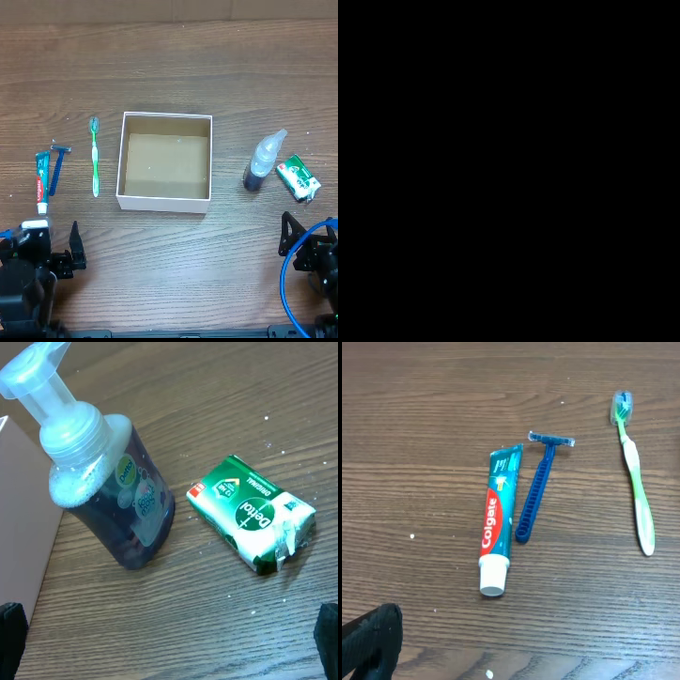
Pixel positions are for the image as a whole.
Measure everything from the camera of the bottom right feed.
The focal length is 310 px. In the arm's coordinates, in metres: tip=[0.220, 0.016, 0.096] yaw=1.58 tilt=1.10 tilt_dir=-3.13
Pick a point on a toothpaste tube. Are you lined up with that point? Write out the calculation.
Toothpaste tube: pixel (495, 525)
Spot straight below the gripper: (552, 676)
Error right in the image ≈ -0.041 m
Error up in the image ≈ 0.092 m
Image right, in the arm's axes = (cos(yaw), sin(yaw)) = (cos(1.58), sin(1.58)) = (-0.009, 1.000)
Image up, in the arm's axes = (-sin(yaw), cos(yaw)) = (-1.000, -0.009)
Move = error right · image right + error up · image up = -0.041 · (-0.009, 1.000) + 0.092 · (-1.000, -0.009) = (-0.092, -0.042) m
New position = tip + move = (0.220, 0.016) + (-0.092, -0.042) = (0.128, -0.026) m
Distance to move = √((-0.092)² + (-0.042)²) = 0.101 m
Lined up (within 0.02 m)? 0.101 ≥ 0.02, so no
